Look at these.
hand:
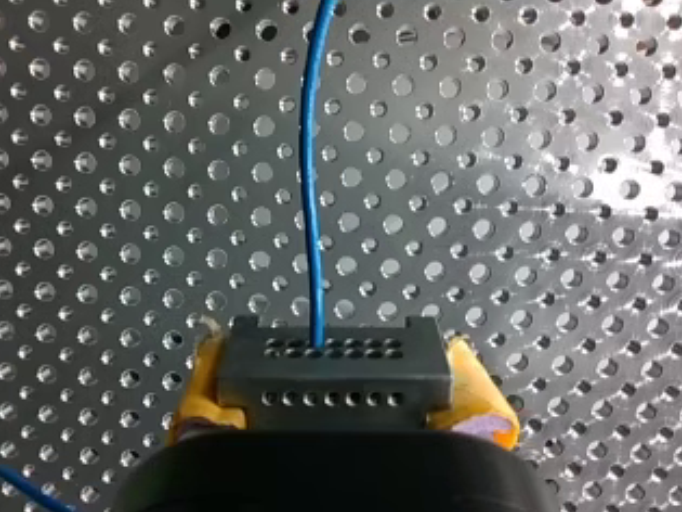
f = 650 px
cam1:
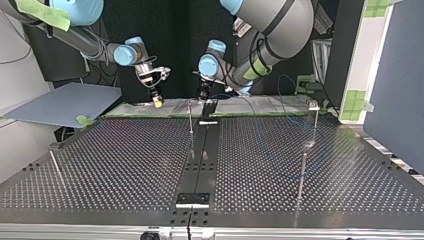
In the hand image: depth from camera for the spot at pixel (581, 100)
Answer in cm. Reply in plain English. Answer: The spot at pixel (581, 100) sits about 28.4 cm away.
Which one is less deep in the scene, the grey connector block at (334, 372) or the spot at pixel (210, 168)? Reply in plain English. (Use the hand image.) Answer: The closer one is the grey connector block at (334, 372).
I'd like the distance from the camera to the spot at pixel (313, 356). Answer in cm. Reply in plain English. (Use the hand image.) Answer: 11.9 cm, roughly.
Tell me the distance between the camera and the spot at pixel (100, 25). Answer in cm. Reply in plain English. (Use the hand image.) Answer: I'd estimate 28.4 cm.
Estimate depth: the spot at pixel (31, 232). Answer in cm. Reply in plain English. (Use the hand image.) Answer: 29.8 cm.
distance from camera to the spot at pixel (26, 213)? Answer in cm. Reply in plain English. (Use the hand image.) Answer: Somewhere near 29.6 cm.
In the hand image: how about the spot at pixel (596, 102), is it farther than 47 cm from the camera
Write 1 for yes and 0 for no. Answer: 0
